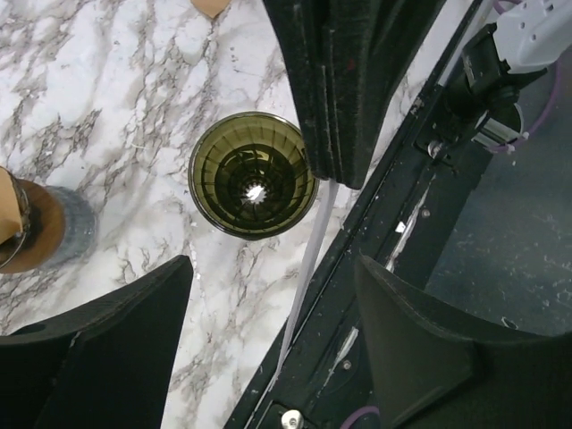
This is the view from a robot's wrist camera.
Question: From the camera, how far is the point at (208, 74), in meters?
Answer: 0.511m

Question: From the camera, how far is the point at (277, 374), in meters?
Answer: 0.467m

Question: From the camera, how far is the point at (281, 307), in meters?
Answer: 0.479m

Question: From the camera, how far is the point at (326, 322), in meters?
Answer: 0.482m

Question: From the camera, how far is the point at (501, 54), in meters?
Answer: 0.383m

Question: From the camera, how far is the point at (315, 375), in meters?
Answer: 0.471m

